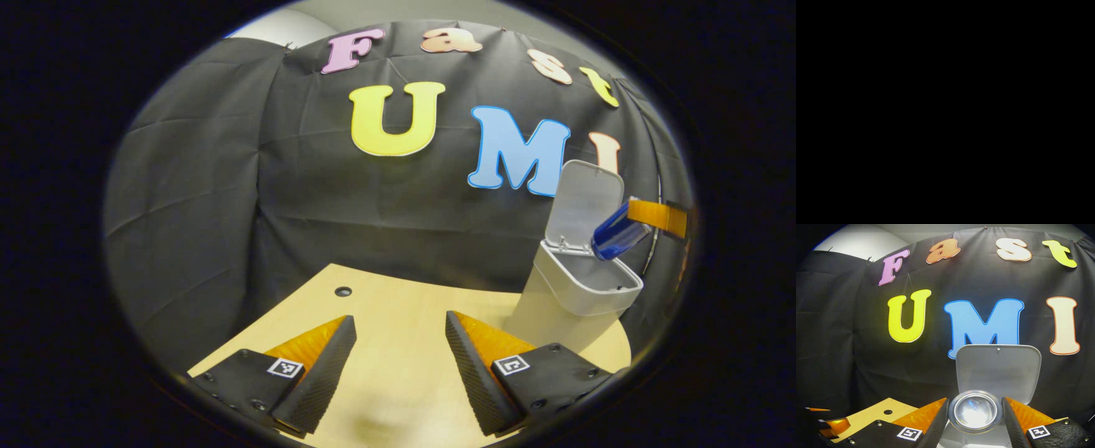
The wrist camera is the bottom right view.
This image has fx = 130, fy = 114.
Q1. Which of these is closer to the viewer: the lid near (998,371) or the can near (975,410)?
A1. The can

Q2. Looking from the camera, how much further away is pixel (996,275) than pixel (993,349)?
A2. About 9.9 inches

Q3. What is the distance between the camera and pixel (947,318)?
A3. About 22.6 inches

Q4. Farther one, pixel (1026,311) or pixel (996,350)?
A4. Pixel (1026,311)

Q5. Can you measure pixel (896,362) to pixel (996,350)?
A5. About 24.1 inches

